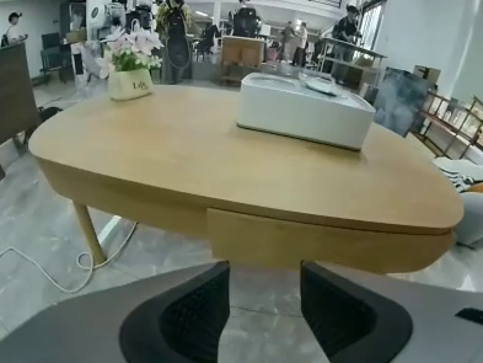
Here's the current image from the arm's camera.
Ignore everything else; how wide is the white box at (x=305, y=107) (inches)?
3.6 inches
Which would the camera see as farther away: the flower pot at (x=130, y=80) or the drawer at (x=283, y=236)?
the flower pot
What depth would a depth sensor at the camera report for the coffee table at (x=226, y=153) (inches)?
10.8 inches
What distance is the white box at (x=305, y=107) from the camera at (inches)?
12.6 inches
